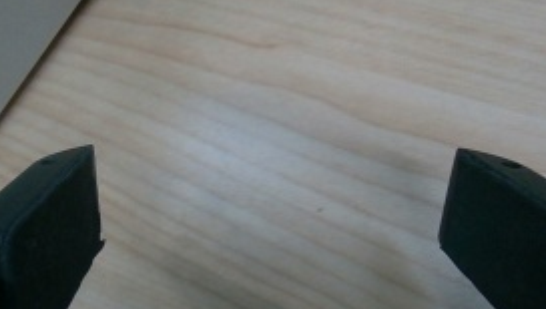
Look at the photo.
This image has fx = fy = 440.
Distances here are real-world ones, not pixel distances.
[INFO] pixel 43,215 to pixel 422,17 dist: 0.138 m
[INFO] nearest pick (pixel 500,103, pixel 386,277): Pixel 386,277
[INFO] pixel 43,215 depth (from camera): 0.066 m
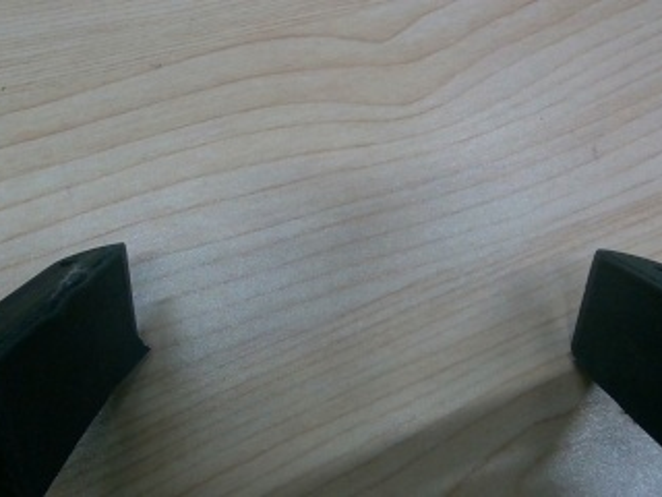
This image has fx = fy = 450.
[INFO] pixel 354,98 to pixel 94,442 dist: 0.105 m
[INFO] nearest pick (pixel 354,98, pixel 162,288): Pixel 162,288
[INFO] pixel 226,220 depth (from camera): 0.109 m
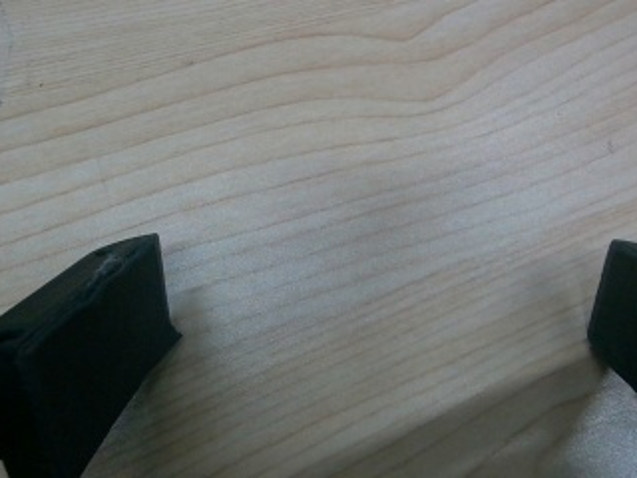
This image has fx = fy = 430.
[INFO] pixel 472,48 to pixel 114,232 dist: 0.116 m
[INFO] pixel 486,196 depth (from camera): 0.110 m
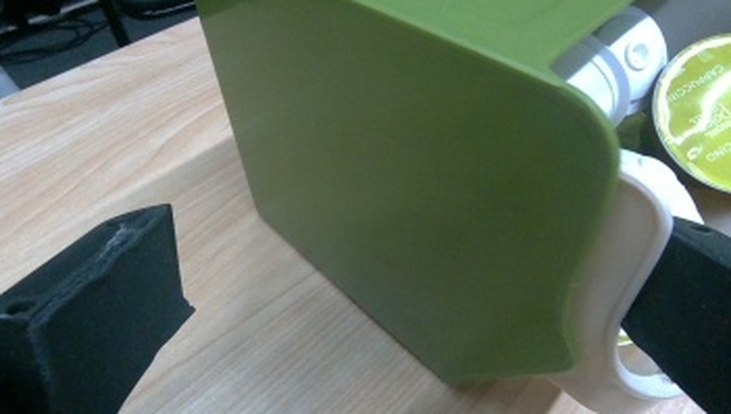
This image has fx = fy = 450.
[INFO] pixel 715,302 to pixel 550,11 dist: 0.061 m
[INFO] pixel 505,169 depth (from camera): 0.088 m
